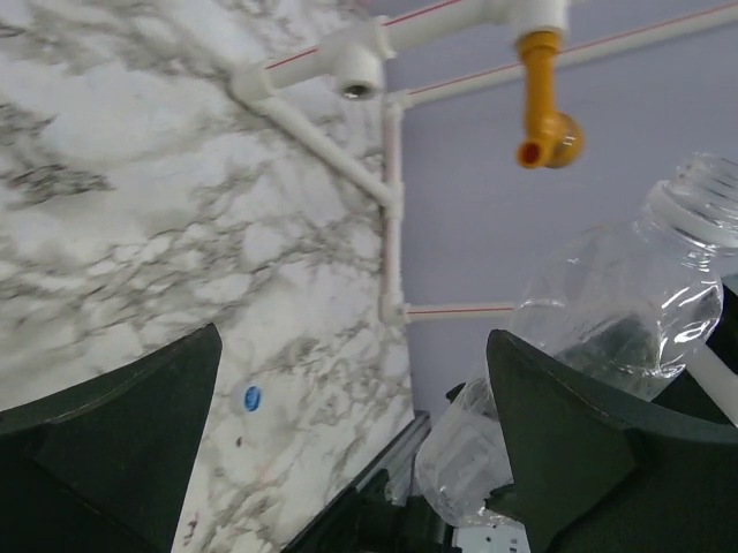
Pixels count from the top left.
[request] Copying the photo's arrangement of the bottle at x=623, y=311 and the small blue cap at x=251, y=399 onto a shelf, which side would the small blue cap at x=251, y=399 occupy, right or left?
(A) right
(B) left
[reply] B
[request] To stack the small blue cap at x=251, y=399 on top of the bottle at x=623, y=311, which way across the picture must the small blue cap at x=251, y=399 be moved, right or left?
(A) left
(B) right
[reply] B
[request] In a re-render with exponential distance fog, which would show weaker contrast, the bottle at x=623, y=311 or the small blue cap at x=251, y=399?
(A) the small blue cap
(B) the bottle
[reply] A
